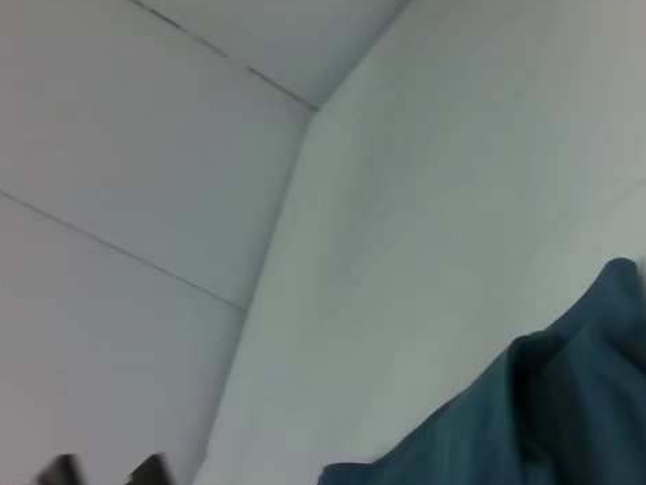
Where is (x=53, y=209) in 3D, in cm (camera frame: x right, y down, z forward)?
(-35.7, -4.3, 111.4)

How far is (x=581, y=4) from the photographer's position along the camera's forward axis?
2.223 feet

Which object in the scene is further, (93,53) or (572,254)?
(93,53)

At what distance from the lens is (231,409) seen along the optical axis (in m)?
1.026

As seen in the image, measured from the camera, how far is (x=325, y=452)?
0.694 metres

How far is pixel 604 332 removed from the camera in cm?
43.3

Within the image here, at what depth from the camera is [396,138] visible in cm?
95.1

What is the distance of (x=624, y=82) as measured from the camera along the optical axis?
553 mm

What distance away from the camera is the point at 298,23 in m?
1.275

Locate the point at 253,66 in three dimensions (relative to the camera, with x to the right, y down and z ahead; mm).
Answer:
(-112, -285, 1359)

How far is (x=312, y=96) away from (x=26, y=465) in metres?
0.743

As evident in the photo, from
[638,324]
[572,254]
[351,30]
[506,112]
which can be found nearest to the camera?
[638,324]

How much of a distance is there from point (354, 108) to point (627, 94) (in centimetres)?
68.2

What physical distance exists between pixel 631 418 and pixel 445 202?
1.202 feet

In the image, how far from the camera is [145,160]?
1216 millimetres

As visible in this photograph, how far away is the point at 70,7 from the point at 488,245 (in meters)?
0.861

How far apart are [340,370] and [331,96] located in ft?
2.357

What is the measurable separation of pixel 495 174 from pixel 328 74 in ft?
2.403

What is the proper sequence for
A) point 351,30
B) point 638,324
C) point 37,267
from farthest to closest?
1. point 351,30
2. point 37,267
3. point 638,324

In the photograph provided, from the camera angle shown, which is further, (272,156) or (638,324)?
(272,156)

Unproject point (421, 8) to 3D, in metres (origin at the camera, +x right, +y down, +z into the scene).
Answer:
(0.132, -0.313, 1.128)

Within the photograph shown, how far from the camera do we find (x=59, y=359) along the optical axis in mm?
1030

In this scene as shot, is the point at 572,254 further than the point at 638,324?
Yes
